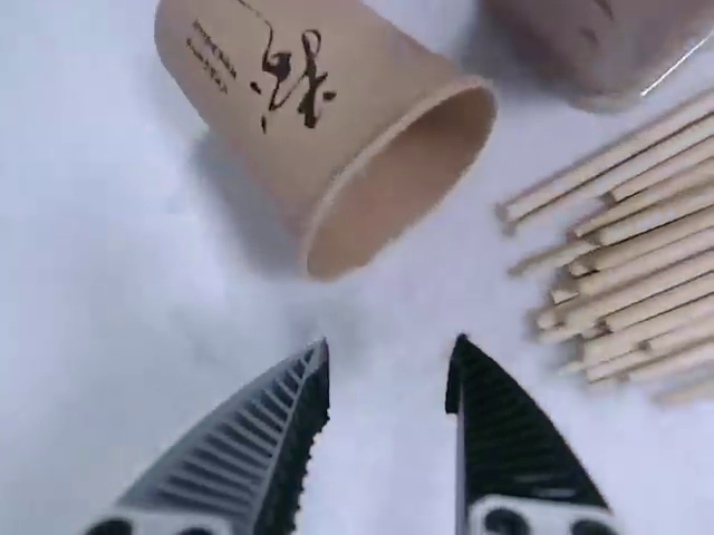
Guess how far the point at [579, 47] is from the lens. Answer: 5.8 in
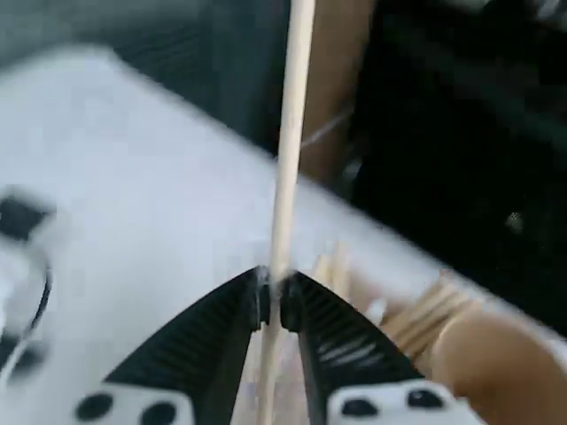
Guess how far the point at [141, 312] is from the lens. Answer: 14.4 in
